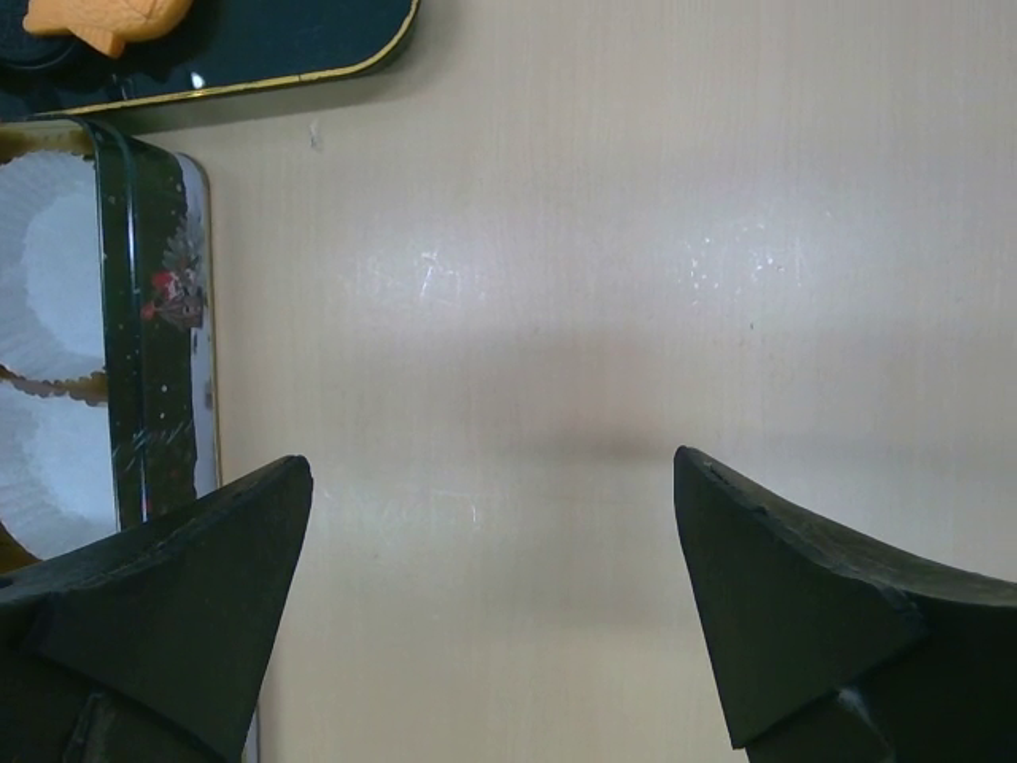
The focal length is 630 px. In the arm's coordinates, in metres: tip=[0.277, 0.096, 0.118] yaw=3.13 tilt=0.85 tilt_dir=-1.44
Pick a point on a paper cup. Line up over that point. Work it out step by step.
Paper cup: at (51, 258)
Where the gripper would land: (538, 427)
Error right in the image ≈ -0.203 m
Error up in the image ≈ 0.071 m
Image right, in the arm's axes = (cos(yaw), sin(yaw)) = (cos(3.13), sin(3.13)) = (-1.000, 0.012)
Image up, in the arm's axes = (-sin(yaw), cos(yaw)) = (-0.012, -1.000)
Move = error right × image right + error up × image up = -0.203 × (-1.000, 0.012) + 0.071 × (-0.012, -1.000) = (0.202, -0.073) m
New position = tip + move = (0.277, 0.096) + (0.202, -0.073) = (0.479, 0.023) m
Distance to move = √(0.202² + (-0.073)²) = 0.215 m
Lined up before moving (within 0.02 m)? 0.215 ≥ 0.02, so no
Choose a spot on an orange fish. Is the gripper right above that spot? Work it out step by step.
Orange fish: at (107, 24)
Where the gripper would land: (538, 427)
Error right in the image ≈ -0.157 m
Error up in the image ≈ 0.153 m
Image right, in the arm's axes = (cos(yaw), sin(yaw)) = (cos(3.13), sin(3.13)) = (-1.000, 0.012)
Image up, in the arm's axes = (-sin(yaw), cos(yaw)) = (-0.012, -1.000)
Move = error right × image right + error up × image up = -0.157 × (-1.000, 0.012) + 0.153 × (-0.012, -1.000) = (0.155, -0.155) m
New position = tip + move = (0.277, 0.096) + (0.155, -0.155) = (0.432, -0.059) m
Distance to move = √(0.155² + (-0.155)²) = 0.219 m
Lined up (within 0.02 m)? 0.219 ≥ 0.02, so no
